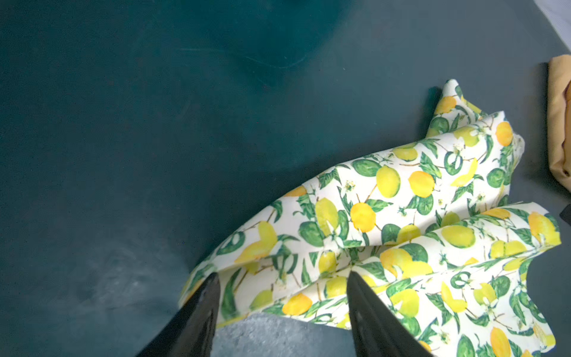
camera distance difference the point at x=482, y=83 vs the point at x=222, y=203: 4.9 in.
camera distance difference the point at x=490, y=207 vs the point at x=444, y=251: 1.8 in.
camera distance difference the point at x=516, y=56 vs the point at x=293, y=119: 5.3 in.
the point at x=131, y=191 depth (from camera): 5.2 in.
